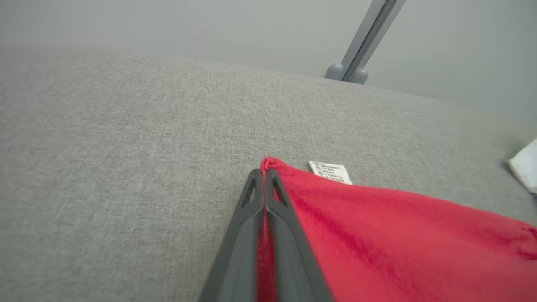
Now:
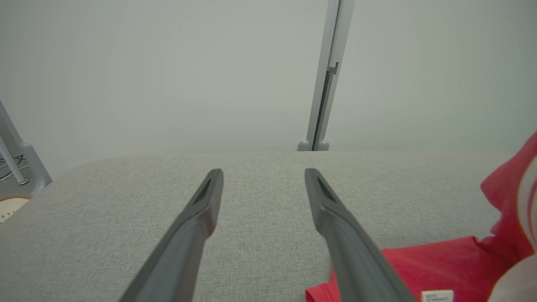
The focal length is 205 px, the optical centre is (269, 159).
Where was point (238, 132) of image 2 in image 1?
[246, 32]
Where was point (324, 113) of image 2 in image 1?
[376, 28]
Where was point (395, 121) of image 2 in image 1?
[458, 63]
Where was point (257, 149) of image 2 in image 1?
[269, 65]
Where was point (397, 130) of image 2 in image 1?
[454, 76]
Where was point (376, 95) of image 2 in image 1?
[457, 17]
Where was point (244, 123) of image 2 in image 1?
[259, 18]
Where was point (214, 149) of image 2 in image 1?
[208, 55]
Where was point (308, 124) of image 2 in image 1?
[350, 41]
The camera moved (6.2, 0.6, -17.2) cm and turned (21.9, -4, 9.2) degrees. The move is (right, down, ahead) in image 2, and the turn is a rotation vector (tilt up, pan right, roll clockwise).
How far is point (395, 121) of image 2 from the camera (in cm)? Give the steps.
Same point in image 1: (458, 63)
Lens distortion: too large to triangulate
Estimated depth ≈ 75.3 cm
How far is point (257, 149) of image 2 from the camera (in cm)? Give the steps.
Same point in image 1: (269, 65)
Lens distortion: small
Without the rotation = (269, 65) rotated by (-21.9, 4, -9.2) degrees = (275, 149)
Parallax in x = 275 - 257 = 18 px
Pixels from centre = 275 - 269 = 6 px
Depth = (focal length · move right - pixels from centre · move ahead) / parallax = (205 · 6.2 - 6 · (-17.2)) / 18 = (1271 - (-103.2)) / 18 = 1374.2 / 18 = 76.3 cm
